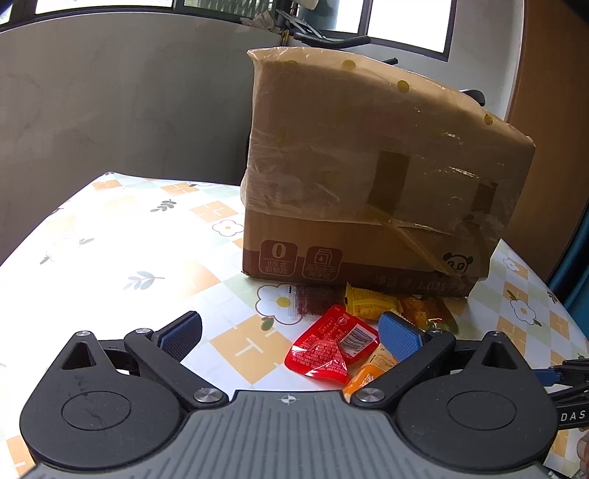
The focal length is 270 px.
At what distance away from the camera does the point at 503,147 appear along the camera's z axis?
0.192m

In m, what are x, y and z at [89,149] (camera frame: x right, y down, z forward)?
(-0.775, -0.372, 0.812)

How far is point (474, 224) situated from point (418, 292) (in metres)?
0.105

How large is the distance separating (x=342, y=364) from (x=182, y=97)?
1258mm

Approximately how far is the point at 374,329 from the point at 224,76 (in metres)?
1.377

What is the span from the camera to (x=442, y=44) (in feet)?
3.268

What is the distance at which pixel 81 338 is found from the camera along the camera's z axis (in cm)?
7.5

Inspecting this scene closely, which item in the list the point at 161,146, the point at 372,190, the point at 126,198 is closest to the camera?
the point at 372,190

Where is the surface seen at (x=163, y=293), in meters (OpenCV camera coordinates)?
(-0.129, 0.048, 0.258)

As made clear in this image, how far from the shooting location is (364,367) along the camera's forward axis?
19.2cm

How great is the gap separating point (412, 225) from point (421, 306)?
101 mm

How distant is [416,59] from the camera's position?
1.008m

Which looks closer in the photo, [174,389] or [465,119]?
[174,389]

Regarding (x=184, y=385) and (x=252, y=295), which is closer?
(x=184, y=385)

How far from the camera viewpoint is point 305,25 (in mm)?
1002

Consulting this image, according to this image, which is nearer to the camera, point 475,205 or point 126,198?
point 475,205

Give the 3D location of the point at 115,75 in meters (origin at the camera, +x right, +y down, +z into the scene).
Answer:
(-0.667, -0.648, 0.751)

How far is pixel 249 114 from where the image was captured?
4.738 ft

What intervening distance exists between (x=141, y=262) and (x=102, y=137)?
2.965ft

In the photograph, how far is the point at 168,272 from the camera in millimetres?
285

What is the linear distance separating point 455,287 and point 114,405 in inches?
13.70

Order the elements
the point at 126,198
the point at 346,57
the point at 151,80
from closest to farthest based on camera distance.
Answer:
the point at 346,57, the point at 126,198, the point at 151,80

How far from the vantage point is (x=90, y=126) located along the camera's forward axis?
0.773 metres
